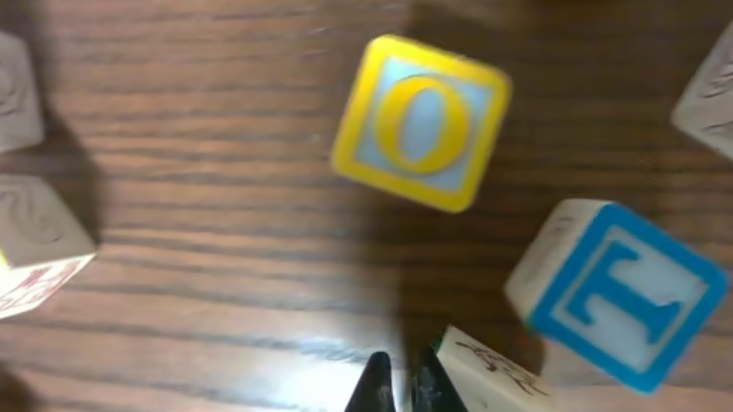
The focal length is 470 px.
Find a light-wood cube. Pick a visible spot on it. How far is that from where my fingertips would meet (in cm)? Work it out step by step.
Where the fingertips would meet: pixel (390, 392), depth ≈ 9.5 cm
Light-wood cube: pixel (16, 246), depth ≈ 11.0 cm
Forward = object depth − fingertip depth = 11.0 − 9.5 = 1.5 cm
Right of the fingertips ≈ -9.0 cm
Down from the fingertips ≈ -2.9 cm
Total distance = √(forward² + right² + down²) = √(1.5² + (-9.0)² + (-2.9)²) = 9.6 cm
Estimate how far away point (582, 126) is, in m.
0.121
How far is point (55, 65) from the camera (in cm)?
13.3
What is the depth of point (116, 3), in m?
0.131
